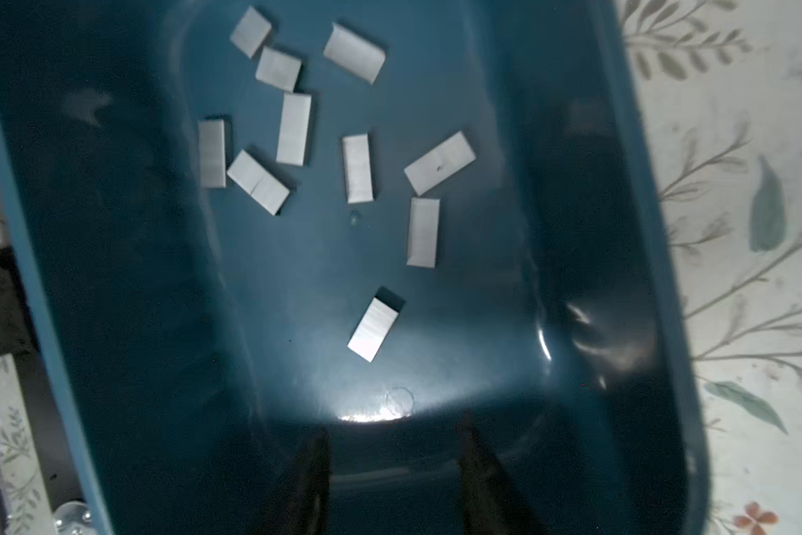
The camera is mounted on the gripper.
Q1. Which way does the teal tray at column 72, row 318 travel if it's shoved outward, away from the photo's middle, left or right?
A: left
B: right
A1. A

Q2. If the photo were rotated 180 degrees, which side would the teal tray at column 72, row 318 end up on, right or left?
A: right
B: left
A2. A

